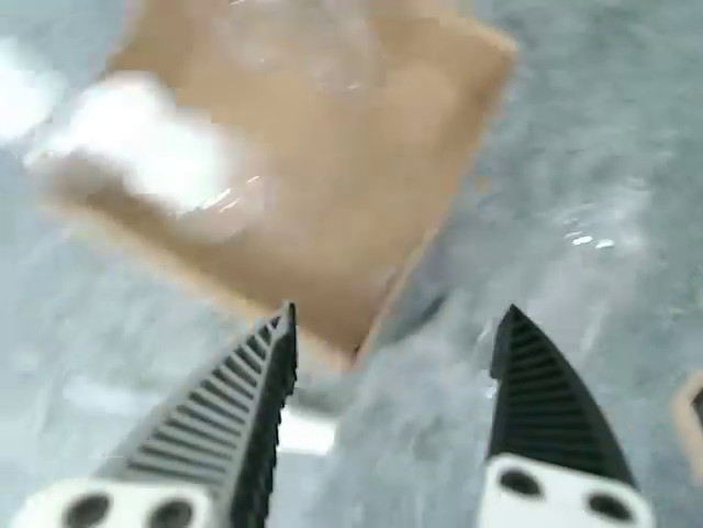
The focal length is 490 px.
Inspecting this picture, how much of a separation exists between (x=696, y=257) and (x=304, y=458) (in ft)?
0.67

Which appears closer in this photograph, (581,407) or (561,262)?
(581,407)

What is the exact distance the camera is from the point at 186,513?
0.07 metres

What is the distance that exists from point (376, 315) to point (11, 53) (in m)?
0.25

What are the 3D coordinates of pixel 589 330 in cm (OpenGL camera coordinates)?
(11.0, -2.9, -23.0)

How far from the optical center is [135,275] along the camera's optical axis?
260 millimetres

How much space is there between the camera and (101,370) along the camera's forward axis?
262 millimetres

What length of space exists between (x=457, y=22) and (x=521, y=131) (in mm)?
57

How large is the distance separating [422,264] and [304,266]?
0.06 metres

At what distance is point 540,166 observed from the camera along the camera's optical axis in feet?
0.76

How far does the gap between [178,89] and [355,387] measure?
0.18 metres

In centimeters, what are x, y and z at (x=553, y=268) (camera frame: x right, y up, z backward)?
(9.4, 0.0, -23.1)

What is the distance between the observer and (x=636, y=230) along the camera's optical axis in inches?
8.87

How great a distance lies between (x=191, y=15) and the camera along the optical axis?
0.815 ft

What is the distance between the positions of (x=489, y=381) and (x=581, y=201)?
94mm

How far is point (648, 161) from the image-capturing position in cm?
22.4

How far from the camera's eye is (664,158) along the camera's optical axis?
22.3 centimetres

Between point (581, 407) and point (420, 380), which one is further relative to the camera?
point (420, 380)

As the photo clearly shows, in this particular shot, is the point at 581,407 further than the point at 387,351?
No

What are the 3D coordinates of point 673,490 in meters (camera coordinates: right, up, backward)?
(0.148, -0.101, -0.226)

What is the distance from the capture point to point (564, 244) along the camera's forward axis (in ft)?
0.76
